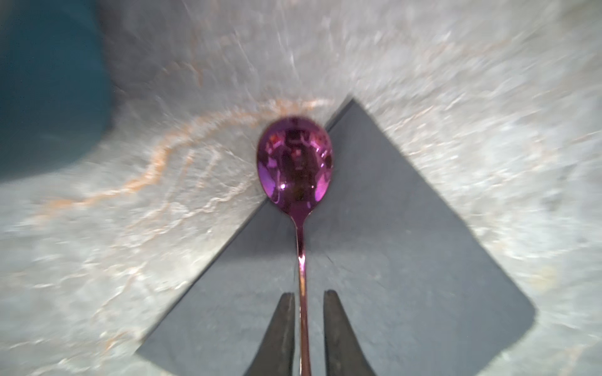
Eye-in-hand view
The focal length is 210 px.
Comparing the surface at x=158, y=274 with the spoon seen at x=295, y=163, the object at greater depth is the surface at x=158, y=274.
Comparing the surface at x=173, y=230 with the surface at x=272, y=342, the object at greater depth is the surface at x=173, y=230.
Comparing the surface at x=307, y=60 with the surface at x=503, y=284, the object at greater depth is the surface at x=503, y=284.
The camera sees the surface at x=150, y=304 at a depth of 13 centimeters.
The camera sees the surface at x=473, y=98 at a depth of 12 centimeters.
